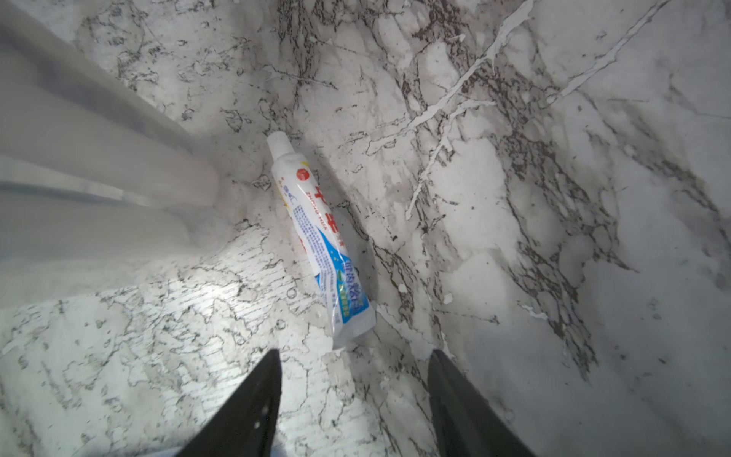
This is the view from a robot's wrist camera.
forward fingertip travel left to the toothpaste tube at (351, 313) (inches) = 1.0
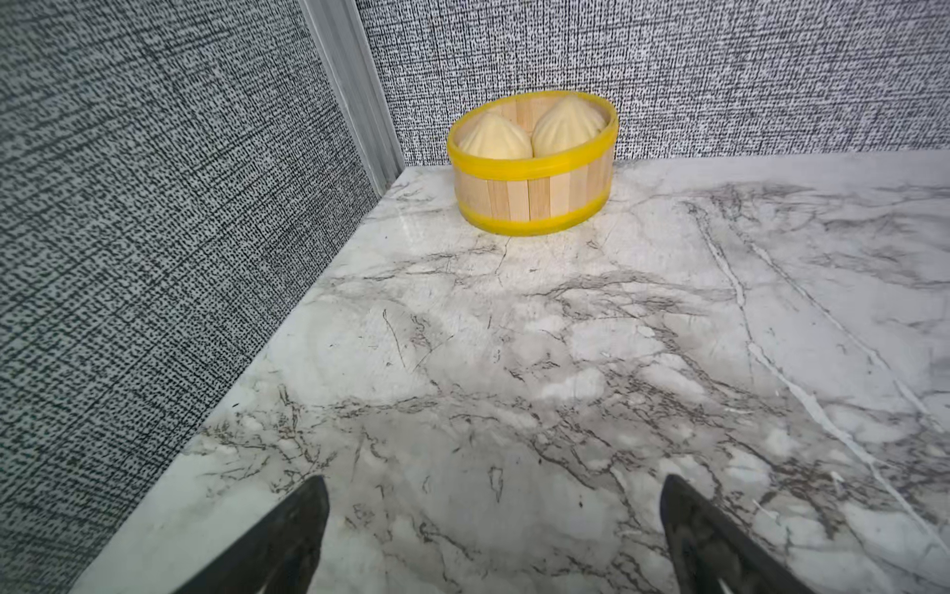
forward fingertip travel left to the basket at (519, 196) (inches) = 8.6
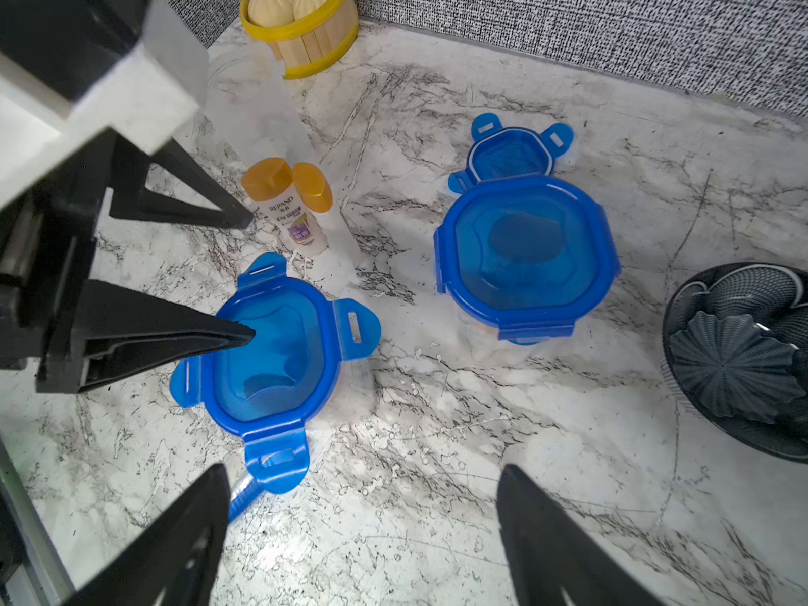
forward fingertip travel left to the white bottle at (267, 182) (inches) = 8.9
